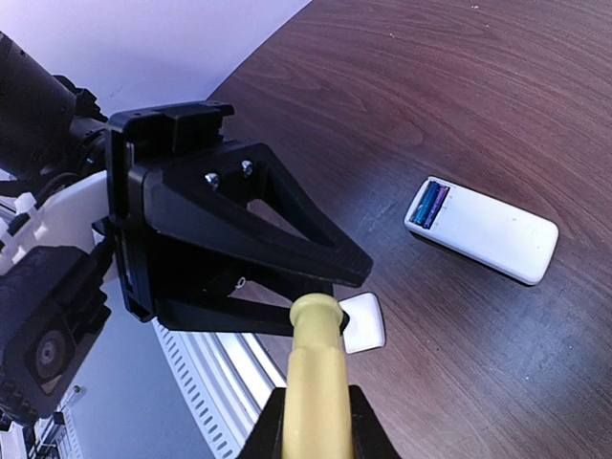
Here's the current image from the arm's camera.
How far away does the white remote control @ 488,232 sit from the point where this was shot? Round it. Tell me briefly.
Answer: The white remote control @ 488,232 sits about 0.24 m away.
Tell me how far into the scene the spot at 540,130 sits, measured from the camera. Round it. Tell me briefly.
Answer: Close to 0.26 m.
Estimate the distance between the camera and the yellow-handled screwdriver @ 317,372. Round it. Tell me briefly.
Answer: 0.08 m or so.
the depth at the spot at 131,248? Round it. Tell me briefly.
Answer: Maybe 0.12 m.
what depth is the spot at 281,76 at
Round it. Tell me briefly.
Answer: I'd say 0.49 m.
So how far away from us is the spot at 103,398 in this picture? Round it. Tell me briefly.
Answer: Roughly 0.40 m.
